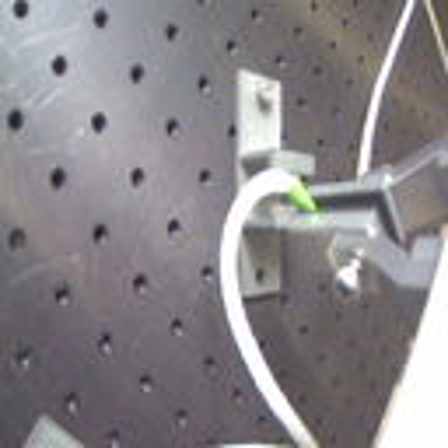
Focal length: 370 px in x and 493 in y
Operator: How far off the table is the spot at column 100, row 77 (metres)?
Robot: 0.000 m
